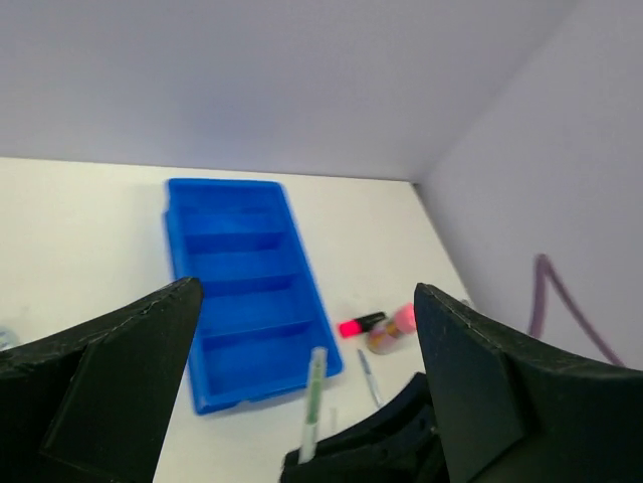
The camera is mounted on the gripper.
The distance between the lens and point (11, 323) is 0.491 meters.
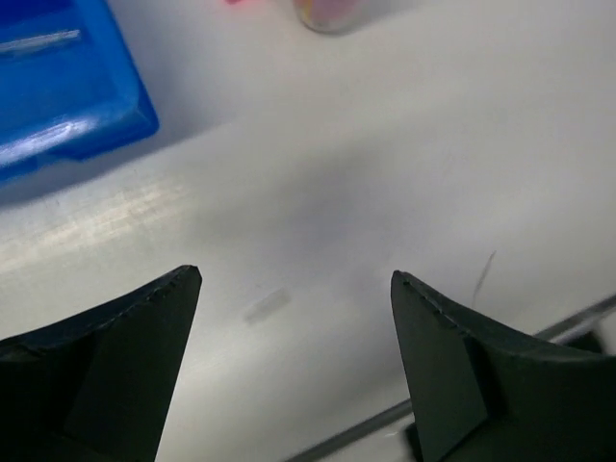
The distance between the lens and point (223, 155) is 0.256 meters.
